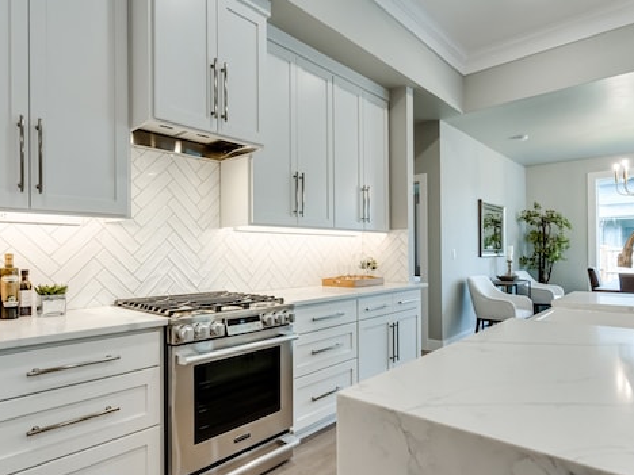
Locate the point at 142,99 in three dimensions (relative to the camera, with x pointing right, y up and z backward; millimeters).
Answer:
(-856, 674, -1994)

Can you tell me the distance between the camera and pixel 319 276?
354 centimetres

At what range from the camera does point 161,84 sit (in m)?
2.01

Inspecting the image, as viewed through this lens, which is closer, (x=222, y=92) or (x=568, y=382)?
(x=568, y=382)

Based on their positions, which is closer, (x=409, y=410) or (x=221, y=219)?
(x=409, y=410)

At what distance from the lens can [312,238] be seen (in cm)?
349

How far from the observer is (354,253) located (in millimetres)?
3936

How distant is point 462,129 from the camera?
526cm

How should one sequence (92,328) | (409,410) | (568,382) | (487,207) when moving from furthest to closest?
(487,207)
(92,328)
(568,382)
(409,410)

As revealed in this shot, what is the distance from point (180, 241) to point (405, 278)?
6.64 ft

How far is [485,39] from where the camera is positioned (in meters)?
4.09

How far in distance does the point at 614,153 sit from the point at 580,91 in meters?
3.67

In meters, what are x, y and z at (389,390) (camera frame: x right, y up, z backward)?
(0.14, -0.29, -0.77)

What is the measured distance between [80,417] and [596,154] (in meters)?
8.01

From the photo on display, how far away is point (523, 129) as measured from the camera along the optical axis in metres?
5.27

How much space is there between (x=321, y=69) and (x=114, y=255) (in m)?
2.03

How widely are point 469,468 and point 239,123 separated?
7.05 ft

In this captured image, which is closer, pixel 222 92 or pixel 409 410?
pixel 409 410

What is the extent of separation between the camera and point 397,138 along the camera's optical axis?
12.6 feet

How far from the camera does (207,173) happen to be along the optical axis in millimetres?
2729

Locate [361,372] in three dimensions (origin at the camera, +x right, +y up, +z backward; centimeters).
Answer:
(32, -99, -294)

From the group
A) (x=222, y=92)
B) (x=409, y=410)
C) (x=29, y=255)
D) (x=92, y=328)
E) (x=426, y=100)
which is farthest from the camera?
(x=426, y=100)

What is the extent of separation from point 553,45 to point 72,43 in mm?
4005
